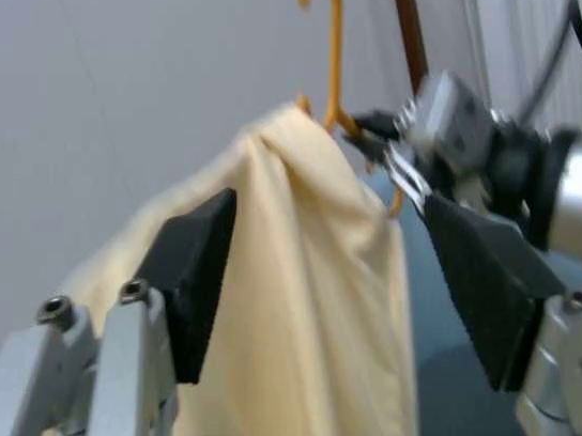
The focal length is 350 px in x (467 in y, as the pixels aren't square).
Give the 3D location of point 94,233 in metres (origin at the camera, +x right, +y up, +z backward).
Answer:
(-0.362, -0.021, -0.645)

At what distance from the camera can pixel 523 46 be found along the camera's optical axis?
99.0cm

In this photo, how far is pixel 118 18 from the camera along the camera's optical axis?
63.4cm

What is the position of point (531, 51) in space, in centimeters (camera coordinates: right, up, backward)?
(70.2, 36.4, -98.1)

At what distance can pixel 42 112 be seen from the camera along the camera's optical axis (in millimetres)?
592

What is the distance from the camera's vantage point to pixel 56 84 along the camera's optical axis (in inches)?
23.67

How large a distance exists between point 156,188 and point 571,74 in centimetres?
108.4

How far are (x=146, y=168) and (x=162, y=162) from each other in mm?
31

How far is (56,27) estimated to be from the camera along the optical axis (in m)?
0.591

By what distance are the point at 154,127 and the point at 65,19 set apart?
19.0cm

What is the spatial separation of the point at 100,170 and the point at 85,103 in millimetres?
92

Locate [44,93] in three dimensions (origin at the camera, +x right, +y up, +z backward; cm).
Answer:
(-41.8, 15.8, -59.2)

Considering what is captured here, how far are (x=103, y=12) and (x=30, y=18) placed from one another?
10.8 cm

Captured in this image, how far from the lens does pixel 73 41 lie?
605 millimetres

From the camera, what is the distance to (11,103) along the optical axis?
57.2 cm

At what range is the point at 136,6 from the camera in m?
0.646

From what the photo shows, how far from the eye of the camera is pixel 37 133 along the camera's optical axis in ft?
1.944

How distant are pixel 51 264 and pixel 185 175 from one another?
26.3 cm
